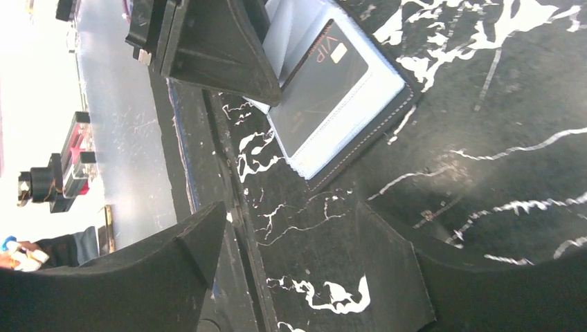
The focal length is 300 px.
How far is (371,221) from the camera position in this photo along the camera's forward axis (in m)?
0.121

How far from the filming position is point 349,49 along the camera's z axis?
18.5cm

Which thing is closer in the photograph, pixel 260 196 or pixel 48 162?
pixel 260 196

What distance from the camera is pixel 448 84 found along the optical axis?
0.531 feet

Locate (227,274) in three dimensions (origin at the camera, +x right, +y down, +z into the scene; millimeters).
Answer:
(-72, 115, 325)

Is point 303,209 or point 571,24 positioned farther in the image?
point 303,209

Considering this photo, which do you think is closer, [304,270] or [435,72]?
[435,72]

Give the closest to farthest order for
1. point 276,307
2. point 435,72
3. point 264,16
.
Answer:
1. point 435,72
2. point 264,16
3. point 276,307

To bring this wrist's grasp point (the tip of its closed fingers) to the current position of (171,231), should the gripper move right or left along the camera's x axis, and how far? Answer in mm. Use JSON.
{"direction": "left", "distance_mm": 39}

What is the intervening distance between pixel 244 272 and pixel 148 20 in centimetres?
23.3

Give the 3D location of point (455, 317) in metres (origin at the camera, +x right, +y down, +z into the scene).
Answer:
(0.033, 0.030, 0.060)

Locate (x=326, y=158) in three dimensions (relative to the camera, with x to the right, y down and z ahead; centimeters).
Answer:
(2.2, -0.7, 20.9)

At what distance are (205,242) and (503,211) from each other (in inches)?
5.53

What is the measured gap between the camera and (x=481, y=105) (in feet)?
0.496

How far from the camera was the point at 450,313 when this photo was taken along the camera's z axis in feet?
0.201

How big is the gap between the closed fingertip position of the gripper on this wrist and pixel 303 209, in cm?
9.2

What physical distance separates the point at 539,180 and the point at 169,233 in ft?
0.522

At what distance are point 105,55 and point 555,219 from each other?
0.750 meters

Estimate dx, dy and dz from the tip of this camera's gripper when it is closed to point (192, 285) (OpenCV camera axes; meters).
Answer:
(-0.032, 0.020, -0.049)

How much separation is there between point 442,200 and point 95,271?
0.162 m

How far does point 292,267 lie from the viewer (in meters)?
0.250

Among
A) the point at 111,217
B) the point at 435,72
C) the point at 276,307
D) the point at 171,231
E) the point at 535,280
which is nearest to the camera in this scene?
the point at 535,280

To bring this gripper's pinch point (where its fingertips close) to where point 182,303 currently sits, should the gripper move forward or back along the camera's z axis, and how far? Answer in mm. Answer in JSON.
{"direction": "back", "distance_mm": 58}

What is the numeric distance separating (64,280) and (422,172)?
0.169 meters

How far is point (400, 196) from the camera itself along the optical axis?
183 millimetres

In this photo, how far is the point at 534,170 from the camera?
137 millimetres

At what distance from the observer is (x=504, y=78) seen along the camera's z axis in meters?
0.144
